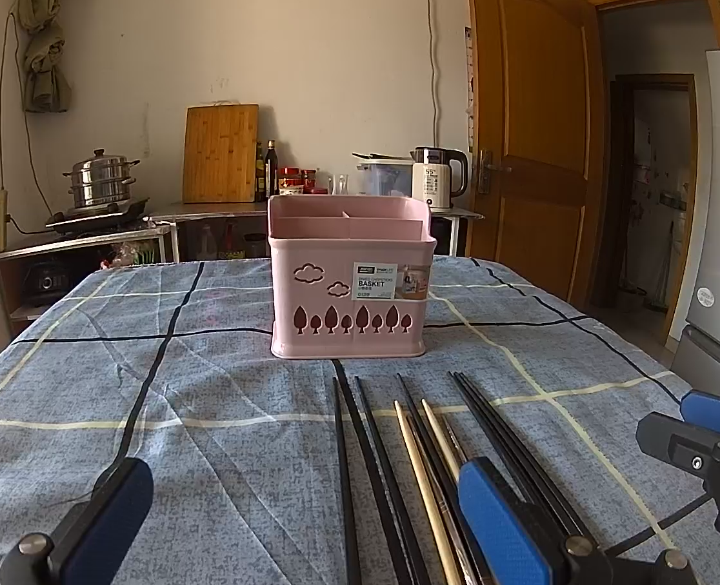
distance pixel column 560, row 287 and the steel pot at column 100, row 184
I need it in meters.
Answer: 2.018 metres
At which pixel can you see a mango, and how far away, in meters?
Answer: I can't answer that: there isn't a mango in the photo.
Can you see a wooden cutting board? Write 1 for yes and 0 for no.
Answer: 1
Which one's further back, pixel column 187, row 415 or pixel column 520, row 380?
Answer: pixel column 520, row 380
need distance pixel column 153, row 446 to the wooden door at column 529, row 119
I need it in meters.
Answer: 1.740 metres
